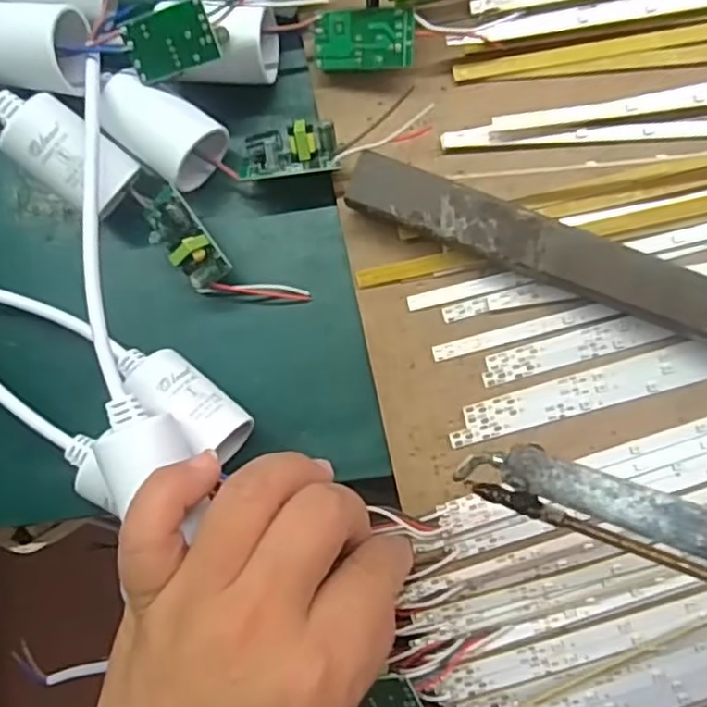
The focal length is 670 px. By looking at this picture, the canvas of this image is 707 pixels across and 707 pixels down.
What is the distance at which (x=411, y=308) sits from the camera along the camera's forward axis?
260 millimetres

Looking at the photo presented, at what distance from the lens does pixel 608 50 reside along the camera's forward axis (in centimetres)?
26.2

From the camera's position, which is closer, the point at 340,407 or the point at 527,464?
the point at 527,464

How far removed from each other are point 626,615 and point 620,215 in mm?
149

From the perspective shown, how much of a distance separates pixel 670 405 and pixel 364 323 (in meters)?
0.119

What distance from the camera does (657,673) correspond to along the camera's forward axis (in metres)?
0.245

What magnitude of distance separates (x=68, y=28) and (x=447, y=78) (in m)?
0.141

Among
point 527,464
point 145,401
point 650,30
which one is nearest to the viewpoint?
point 527,464

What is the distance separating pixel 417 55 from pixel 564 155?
69 millimetres

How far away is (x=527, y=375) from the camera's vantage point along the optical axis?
0.255 meters

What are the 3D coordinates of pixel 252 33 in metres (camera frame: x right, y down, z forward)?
(-0.036, -0.116, 0.246)

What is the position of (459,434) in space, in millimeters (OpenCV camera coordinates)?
(40, 31, 255)

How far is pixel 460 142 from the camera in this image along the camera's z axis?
0.262m

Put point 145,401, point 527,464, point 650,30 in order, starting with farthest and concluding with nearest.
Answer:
point 650,30 → point 145,401 → point 527,464

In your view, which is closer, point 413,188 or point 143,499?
point 143,499

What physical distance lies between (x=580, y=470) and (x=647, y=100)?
153 millimetres

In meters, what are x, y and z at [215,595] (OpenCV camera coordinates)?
(-0.039, 0.068, 0.189)

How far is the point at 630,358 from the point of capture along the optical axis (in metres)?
0.254

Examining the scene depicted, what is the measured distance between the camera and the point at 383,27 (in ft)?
0.822

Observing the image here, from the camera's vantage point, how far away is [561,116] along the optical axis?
256 mm

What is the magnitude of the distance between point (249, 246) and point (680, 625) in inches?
8.45

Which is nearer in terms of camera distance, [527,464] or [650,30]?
[527,464]

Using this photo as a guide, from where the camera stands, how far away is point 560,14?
256 mm
